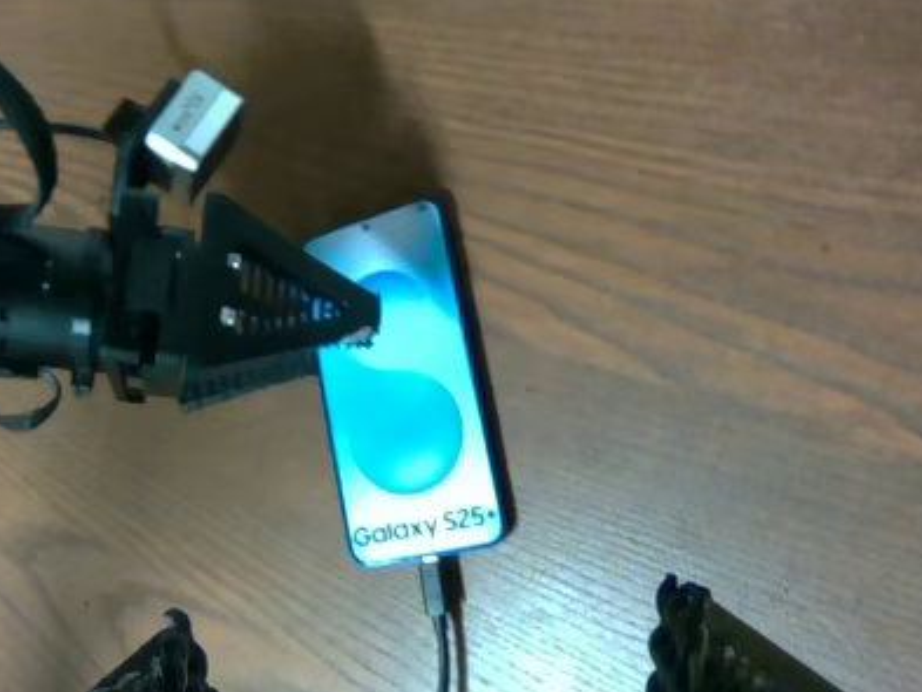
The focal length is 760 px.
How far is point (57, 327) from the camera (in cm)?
27.8
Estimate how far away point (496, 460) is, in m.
0.33
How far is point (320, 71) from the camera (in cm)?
38.8
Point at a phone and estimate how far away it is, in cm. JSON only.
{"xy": [409, 411], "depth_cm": 33.8}
